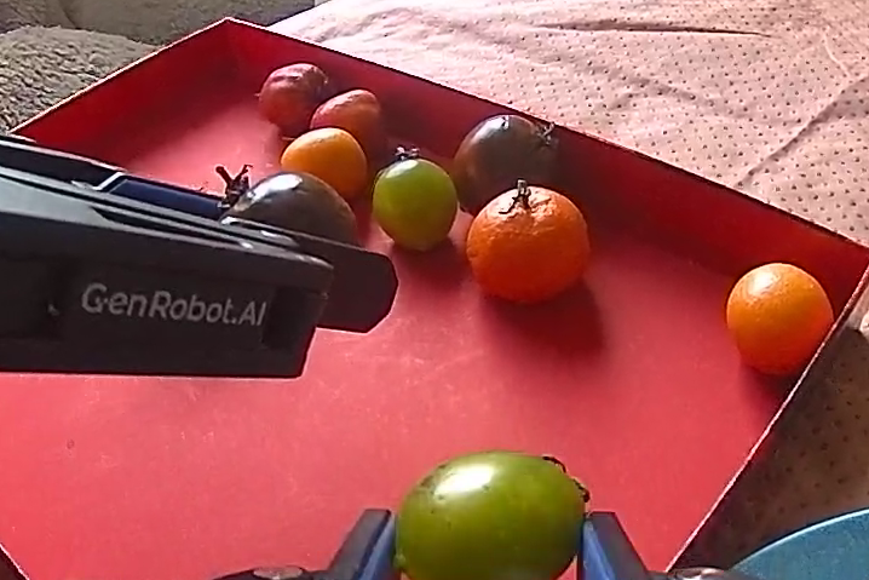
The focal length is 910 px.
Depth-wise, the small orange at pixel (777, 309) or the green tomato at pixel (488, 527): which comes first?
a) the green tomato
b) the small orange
a
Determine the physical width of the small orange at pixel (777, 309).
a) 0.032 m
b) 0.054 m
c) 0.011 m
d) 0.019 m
a
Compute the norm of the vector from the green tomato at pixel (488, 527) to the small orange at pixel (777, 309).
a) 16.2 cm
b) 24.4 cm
a
